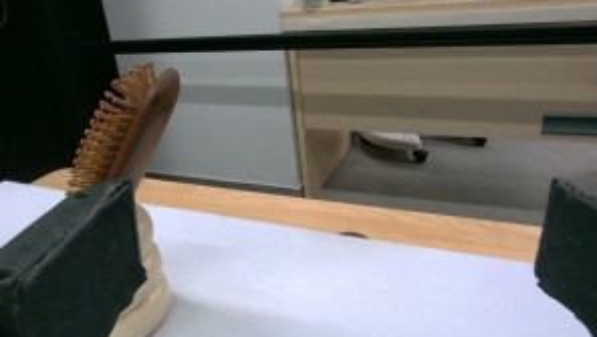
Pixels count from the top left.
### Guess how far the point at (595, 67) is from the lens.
46.3 inches

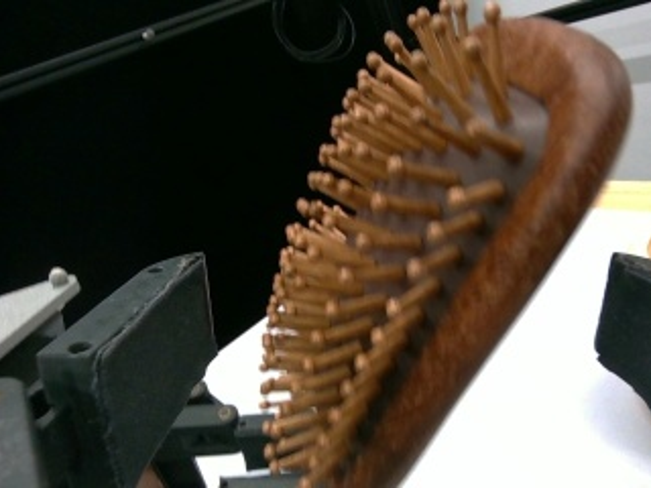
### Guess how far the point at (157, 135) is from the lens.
47.5 inches

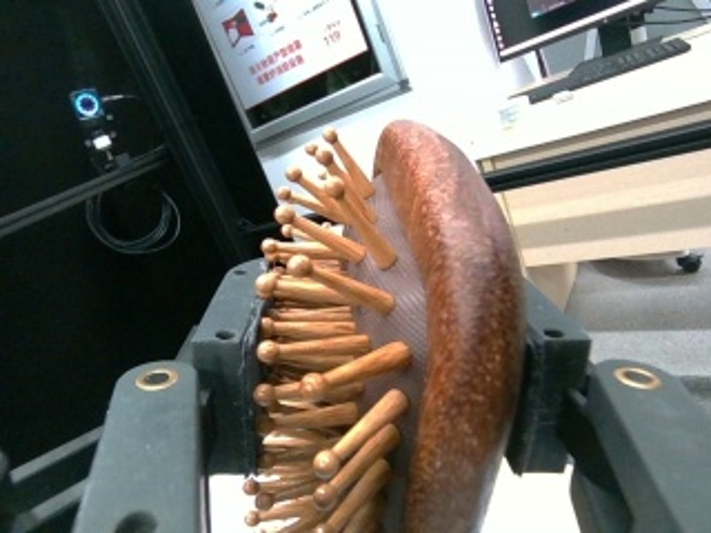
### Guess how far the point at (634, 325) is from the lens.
59.6 inches

